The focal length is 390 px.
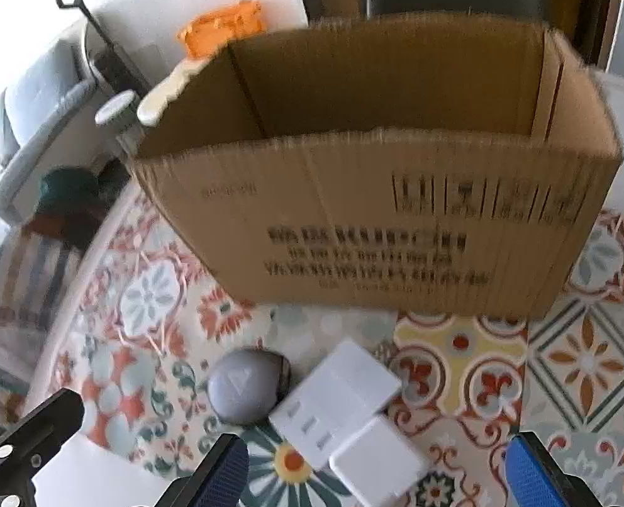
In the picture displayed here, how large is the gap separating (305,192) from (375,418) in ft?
0.41

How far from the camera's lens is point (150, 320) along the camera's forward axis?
32.6cm

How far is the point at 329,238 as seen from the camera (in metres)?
0.20

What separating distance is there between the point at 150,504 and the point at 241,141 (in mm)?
287

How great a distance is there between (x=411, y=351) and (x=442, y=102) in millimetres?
185

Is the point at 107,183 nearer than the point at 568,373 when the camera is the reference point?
No

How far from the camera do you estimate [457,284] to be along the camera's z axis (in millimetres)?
211

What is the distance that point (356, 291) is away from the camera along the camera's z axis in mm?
247

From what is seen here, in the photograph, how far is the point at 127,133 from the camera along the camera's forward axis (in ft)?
4.52

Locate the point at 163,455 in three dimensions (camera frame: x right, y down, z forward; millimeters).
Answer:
(-118, 142, 248)

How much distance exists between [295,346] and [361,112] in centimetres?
18.7

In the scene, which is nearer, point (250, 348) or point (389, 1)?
point (250, 348)

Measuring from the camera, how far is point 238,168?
0.567 feet

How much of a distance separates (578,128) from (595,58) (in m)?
1.03

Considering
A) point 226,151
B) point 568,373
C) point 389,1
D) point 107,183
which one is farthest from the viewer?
point 107,183

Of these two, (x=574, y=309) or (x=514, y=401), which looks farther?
(x=574, y=309)

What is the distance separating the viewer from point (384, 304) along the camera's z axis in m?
0.25

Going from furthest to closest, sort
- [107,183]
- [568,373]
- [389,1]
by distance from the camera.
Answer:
[107,183] > [389,1] > [568,373]

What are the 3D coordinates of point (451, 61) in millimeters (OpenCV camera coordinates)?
(89, -140, 236)

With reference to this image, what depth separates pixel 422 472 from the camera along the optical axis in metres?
0.17

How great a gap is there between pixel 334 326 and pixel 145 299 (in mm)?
189

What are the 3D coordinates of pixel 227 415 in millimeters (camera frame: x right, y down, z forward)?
(-57, 100, 229)

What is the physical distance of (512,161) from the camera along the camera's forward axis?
0.13 metres
